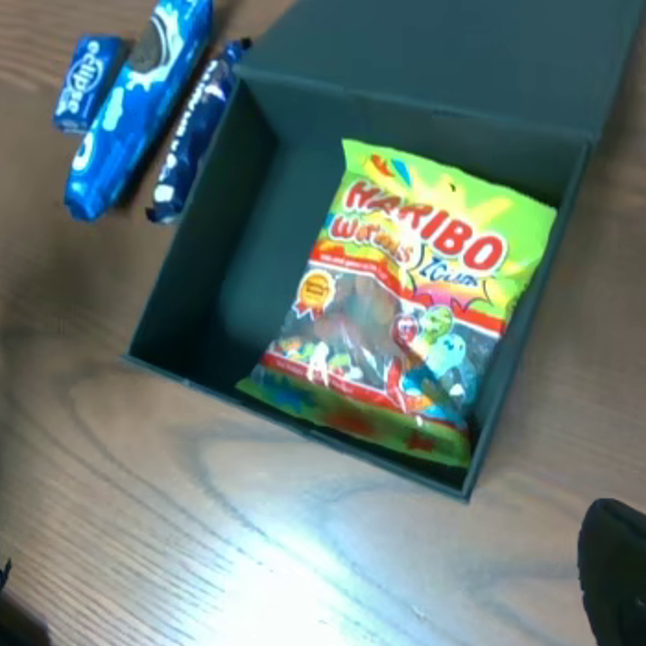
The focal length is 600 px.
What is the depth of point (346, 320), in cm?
35.4
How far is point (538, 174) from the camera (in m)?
0.320
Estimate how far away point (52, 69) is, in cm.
50.9
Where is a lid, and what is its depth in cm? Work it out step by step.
Location: (515, 58)
Endpoints: (240, 69), (622, 69)
Size in the image = 622 - 240 = 382 px
Actual size: about 20.4 cm
Depth = focal length * actual size / size in the image = 600 * 20.4 / 382 = 32.0 cm
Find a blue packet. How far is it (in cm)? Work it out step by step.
Location: (163, 58)
Endpoints: (111, 91), (164, 120)
Size in the image = sqrt((164 - 111)^2 + (120 - 91)^2) = 60 px
Actual size: about 4.2 cm
Depth = focal length * actual size / size in the image = 600 * 4.2 / 60 = 42.0 cm
